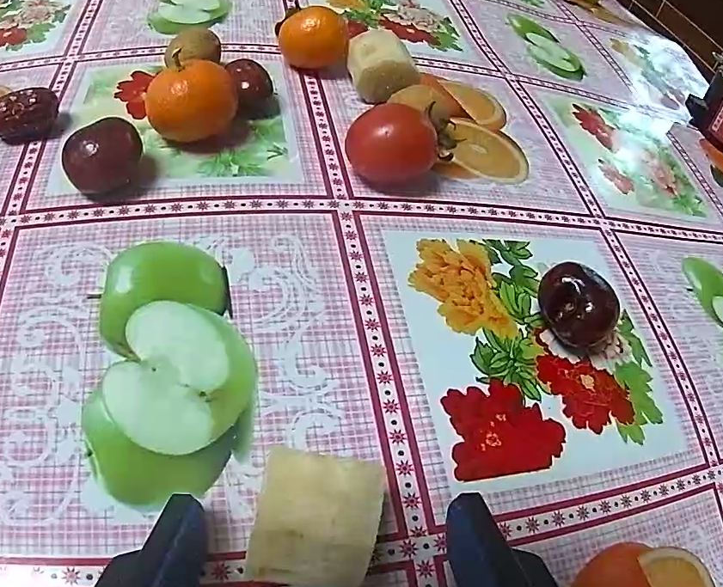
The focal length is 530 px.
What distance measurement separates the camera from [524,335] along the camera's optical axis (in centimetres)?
17.4

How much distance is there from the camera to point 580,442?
0.153 meters

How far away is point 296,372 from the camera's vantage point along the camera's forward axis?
0.147 meters

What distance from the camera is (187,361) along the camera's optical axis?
0.142m

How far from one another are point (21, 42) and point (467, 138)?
248 millimetres

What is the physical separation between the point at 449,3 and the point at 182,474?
35.9cm

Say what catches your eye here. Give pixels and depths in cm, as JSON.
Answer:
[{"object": "big tomato", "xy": [392, 144], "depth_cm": 18.8}, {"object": "tablecloth", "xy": [309, 284], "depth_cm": 16.7}, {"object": "pale cut chunk", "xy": [315, 522], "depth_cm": 9.7}]

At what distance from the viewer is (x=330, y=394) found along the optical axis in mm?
145

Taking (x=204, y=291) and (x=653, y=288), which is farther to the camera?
(x=653, y=288)

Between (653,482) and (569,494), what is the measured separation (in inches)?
1.45

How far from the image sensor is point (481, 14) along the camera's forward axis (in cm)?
34.8

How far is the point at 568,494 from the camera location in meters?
0.140

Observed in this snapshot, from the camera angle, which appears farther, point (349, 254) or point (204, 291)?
point (349, 254)

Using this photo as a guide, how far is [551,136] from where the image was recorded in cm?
26.3

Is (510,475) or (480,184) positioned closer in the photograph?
(510,475)

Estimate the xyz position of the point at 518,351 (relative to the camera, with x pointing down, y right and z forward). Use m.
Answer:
(0.018, 0.052, 0.169)

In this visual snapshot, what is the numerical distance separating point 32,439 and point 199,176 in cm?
11.2

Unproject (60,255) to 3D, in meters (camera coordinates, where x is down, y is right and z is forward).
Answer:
(-0.015, -0.098, 0.155)
